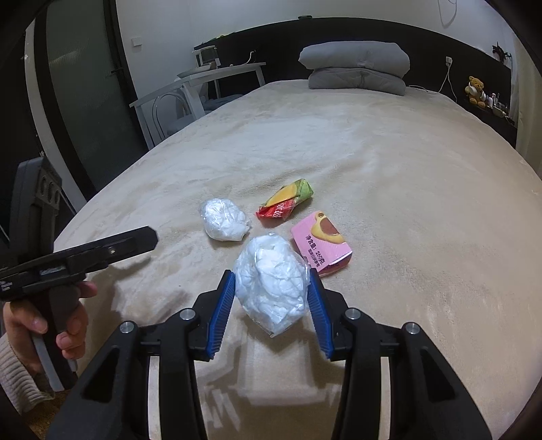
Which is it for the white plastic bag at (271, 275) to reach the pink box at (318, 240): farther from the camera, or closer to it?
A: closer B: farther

B

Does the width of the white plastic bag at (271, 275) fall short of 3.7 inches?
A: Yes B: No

A

